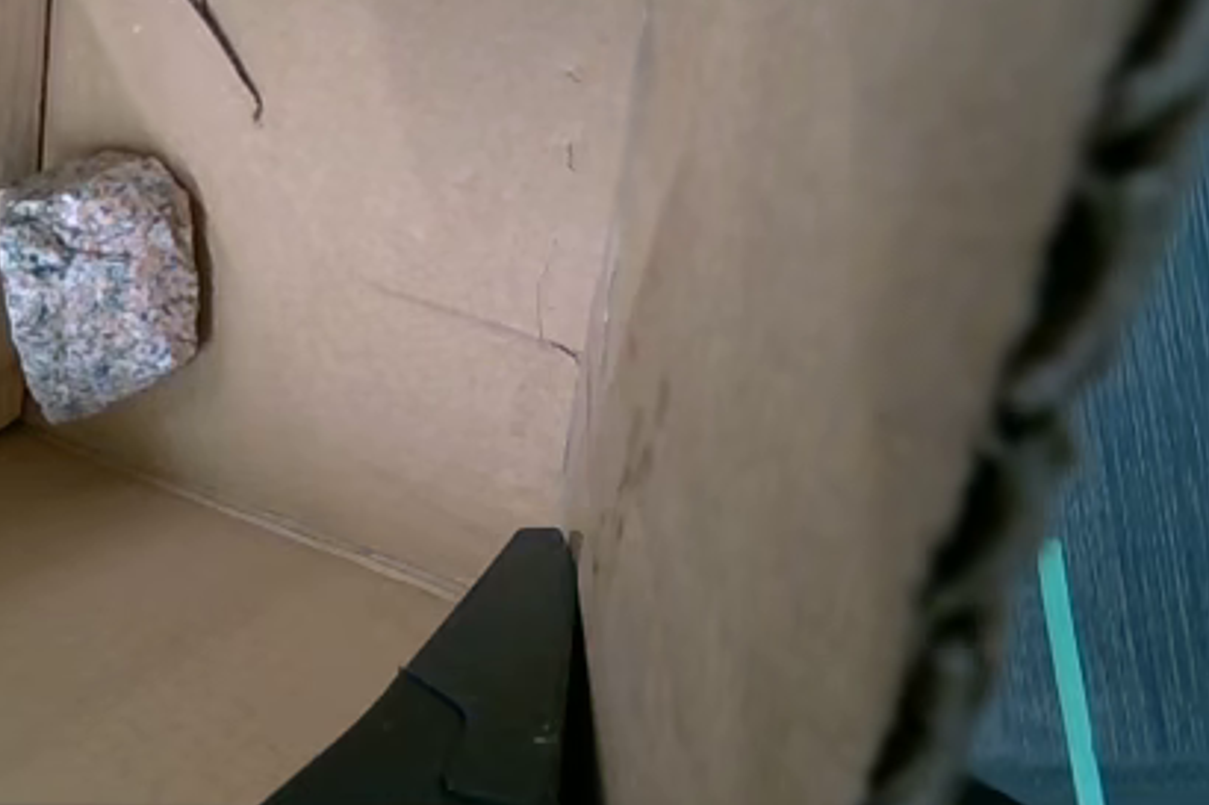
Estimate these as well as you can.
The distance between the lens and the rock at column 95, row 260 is 23.7 centimetres.
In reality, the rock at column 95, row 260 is 4.0 centimetres wide.
